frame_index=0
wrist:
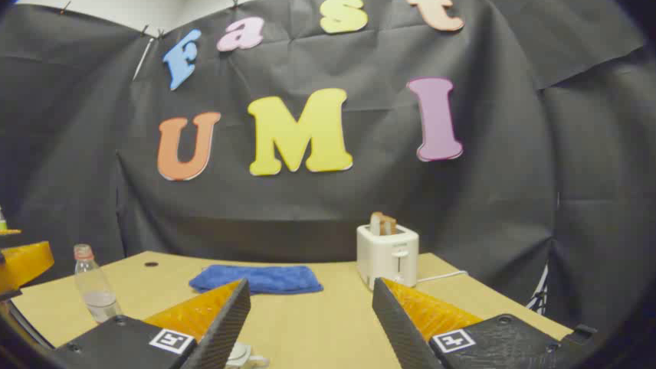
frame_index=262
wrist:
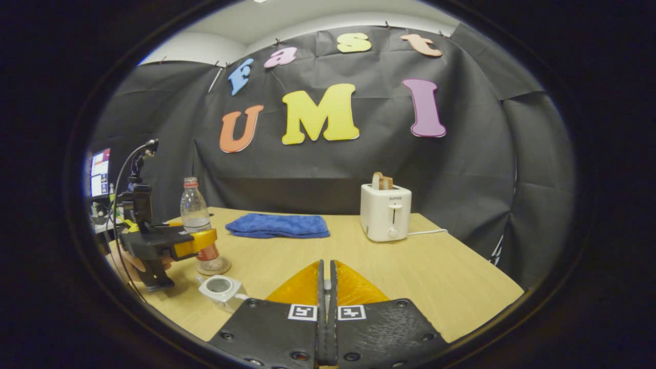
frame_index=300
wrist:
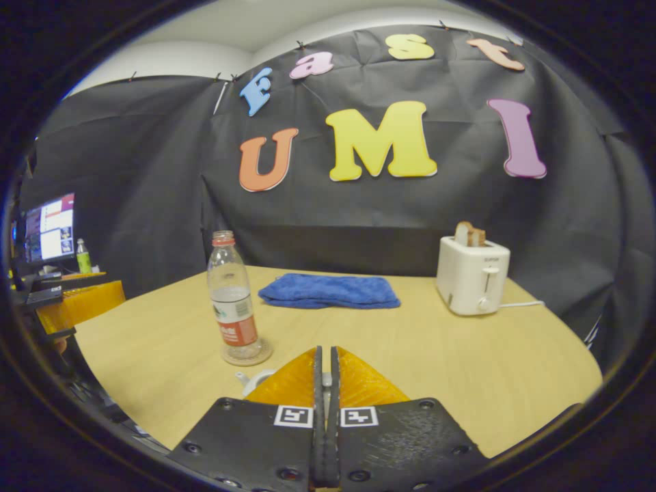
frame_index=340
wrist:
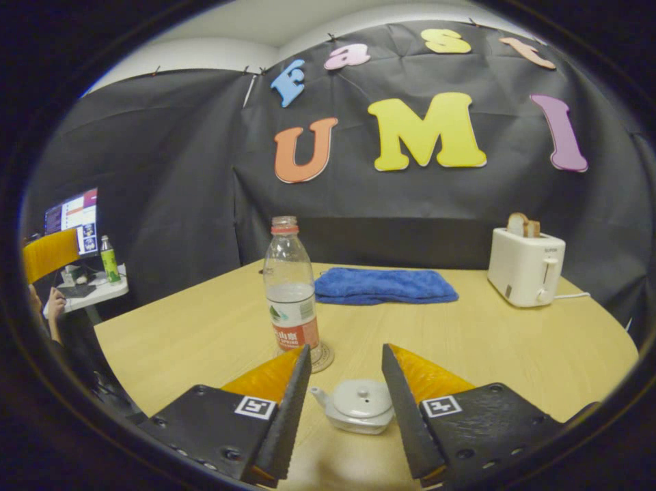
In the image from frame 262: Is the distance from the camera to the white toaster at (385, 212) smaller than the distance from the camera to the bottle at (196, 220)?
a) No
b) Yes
a
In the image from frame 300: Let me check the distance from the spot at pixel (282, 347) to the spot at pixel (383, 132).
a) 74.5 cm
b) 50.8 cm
a
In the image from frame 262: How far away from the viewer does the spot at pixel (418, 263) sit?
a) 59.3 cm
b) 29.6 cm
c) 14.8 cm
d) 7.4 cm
b
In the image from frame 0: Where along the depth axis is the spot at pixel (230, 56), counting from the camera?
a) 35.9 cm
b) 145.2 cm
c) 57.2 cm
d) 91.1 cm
d
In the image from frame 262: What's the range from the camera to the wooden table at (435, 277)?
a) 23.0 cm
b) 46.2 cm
a
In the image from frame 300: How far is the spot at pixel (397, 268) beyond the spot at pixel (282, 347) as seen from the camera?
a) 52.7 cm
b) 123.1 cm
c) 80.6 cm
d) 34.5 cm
d
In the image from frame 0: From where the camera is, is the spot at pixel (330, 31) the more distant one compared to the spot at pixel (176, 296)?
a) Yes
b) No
a
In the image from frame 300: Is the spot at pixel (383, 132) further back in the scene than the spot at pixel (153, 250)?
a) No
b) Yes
a
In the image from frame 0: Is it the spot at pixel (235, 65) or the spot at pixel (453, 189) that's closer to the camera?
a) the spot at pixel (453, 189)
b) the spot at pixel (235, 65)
a
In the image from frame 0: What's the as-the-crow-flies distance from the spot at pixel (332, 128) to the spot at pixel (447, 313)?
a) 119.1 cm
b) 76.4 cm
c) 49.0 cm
b
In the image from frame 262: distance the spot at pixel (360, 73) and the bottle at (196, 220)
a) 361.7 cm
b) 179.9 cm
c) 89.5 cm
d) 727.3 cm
c
